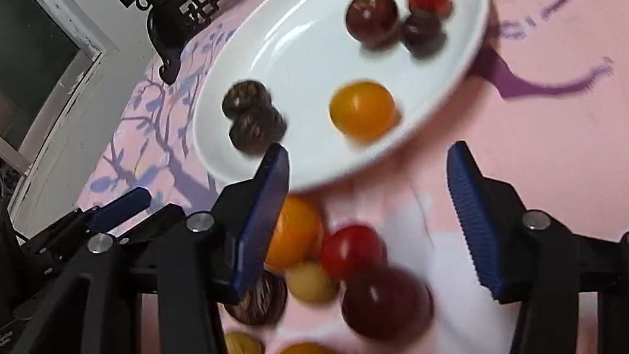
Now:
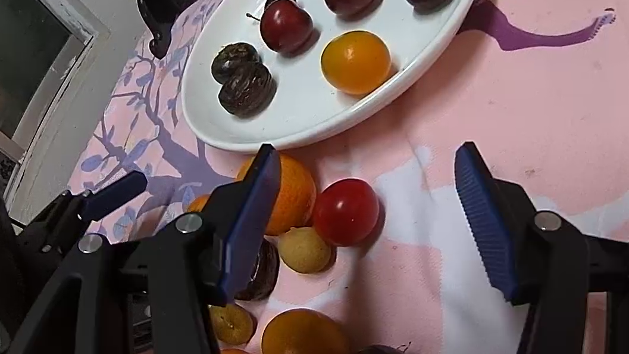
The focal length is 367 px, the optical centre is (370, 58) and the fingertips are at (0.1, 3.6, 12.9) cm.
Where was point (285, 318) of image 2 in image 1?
[293, 347]
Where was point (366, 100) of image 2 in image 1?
[372, 148]
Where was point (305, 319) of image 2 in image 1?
[311, 348]
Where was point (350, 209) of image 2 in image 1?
[355, 249]
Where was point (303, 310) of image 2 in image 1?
[310, 342]
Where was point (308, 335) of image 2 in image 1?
out of view
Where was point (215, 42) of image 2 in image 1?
[225, 77]
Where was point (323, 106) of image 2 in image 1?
[331, 151]
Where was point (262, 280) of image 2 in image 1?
[271, 311]
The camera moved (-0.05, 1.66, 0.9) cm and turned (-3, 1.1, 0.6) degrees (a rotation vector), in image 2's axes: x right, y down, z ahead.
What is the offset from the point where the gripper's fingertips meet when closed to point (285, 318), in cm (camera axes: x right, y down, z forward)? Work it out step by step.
Same point in image 1: (293, 347)
Lens distortion: too large to triangulate
Estimated depth ≈ 12.0 cm
Right of the camera ≈ -3.5 cm
Down from the camera ≈ 10.7 cm
From the fingertips = (right, down, depth) - fingertips = (-3.5, 10.7, 12.0) - (0.1, 3.6, 12.9) = (-3.6, 7.1, -0.9) cm
Between the fingers? no
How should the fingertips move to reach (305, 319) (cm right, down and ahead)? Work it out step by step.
Same point in image 1: (311, 348)
Lens distortion: too large to triangulate
Estimated depth ≈ 12.0 cm
Right of the camera ≈ -2.7 cm
Down from the camera ≈ 10.6 cm
From the fingertips = (right, down, depth) - fingertips = (-2.7, 10.6, 12.0) - (0.1, 3.6, 12.9) = (-2.8, 7.0, -0.9) cm
Between the fingers? no
